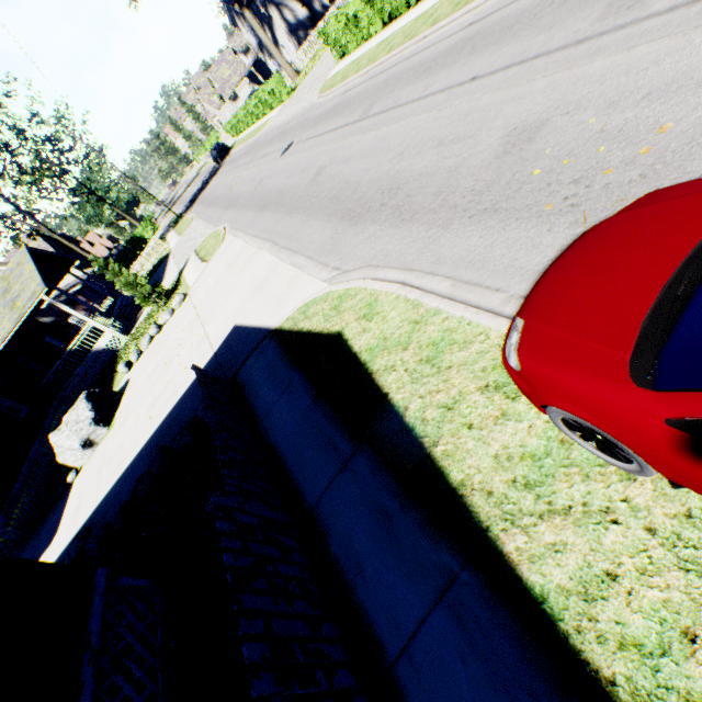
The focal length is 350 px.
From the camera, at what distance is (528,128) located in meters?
5.52

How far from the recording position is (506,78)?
679cm

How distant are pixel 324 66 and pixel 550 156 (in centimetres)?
2759

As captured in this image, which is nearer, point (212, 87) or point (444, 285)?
point (444, 285)

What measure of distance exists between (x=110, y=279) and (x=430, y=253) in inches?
673

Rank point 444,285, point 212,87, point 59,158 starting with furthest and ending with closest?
1. point 212,87
2. point 59,158
3. point 444,285

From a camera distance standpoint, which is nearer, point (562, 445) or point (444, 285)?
point (562, 445)

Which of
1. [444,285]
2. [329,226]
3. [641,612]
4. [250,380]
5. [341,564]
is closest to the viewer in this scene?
[641,612]

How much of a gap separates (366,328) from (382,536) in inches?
116

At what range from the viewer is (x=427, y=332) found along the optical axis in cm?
454

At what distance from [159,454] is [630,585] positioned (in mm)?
8095

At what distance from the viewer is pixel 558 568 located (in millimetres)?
2486

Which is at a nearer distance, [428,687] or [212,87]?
[428,687]

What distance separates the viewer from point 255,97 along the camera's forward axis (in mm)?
32000

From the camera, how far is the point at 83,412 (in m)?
13.1

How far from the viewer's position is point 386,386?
178 inches

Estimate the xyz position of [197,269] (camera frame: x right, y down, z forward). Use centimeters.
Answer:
(-745, -398, 1709)

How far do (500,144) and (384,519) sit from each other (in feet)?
19.6

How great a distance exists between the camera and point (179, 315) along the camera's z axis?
15.1 m

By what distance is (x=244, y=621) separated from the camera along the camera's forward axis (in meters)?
2.61

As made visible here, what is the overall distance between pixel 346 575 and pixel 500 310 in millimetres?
3326

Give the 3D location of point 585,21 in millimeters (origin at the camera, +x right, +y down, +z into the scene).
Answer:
(4003, -5634, 6000)

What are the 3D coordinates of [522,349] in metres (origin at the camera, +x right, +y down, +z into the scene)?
(1.24, -0.01, 2.54)
